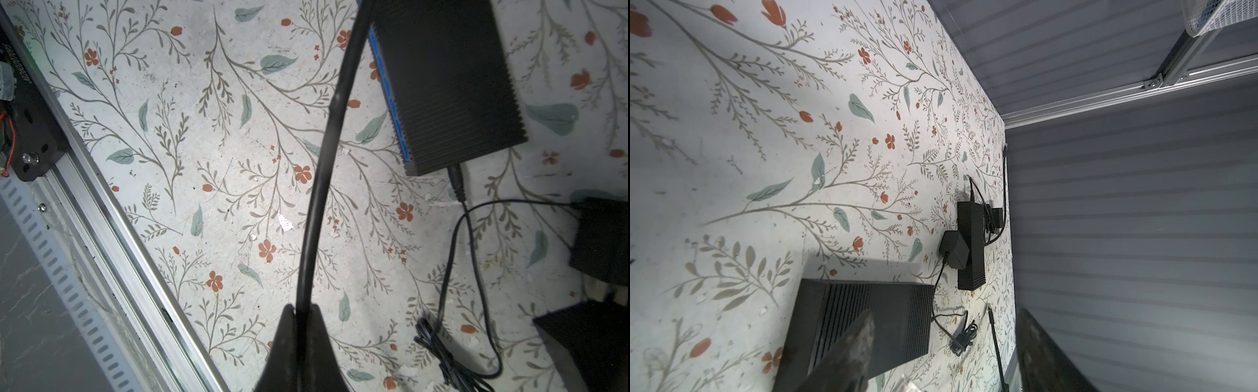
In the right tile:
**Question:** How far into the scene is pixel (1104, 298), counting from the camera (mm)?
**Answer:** 658 mm

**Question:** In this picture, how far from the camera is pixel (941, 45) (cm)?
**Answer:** 38.0 cm

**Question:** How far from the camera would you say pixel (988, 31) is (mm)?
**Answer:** 454 mm

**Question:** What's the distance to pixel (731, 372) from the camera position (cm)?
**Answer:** 12.0 cm

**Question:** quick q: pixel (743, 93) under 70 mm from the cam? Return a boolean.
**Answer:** False

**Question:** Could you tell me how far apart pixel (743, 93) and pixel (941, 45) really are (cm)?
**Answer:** 33.1 cm

